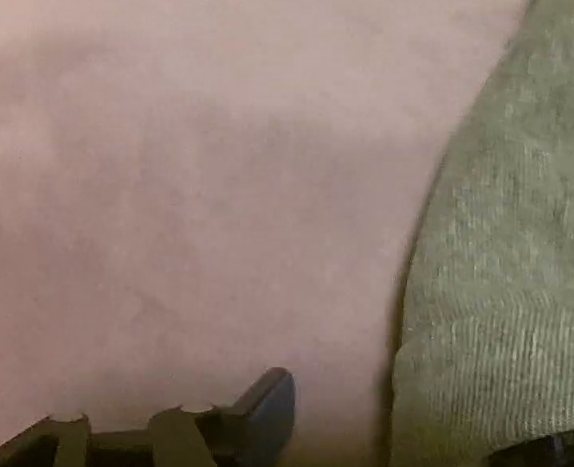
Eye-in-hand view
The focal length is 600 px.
Where in the image do you see the soft pink plush blanket, and how far from the camera (in centimetres)?
Answer:
[93, 45], 22.6 centimeters
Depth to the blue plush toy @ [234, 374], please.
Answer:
No blue plush toy in view
From the camera, how far is pixel [15, 307]?
Answer:
About 17.1 centimeters
How far away from the viewer does pixel [253, 166] sit?
Answer:
About 21.2 centimeters
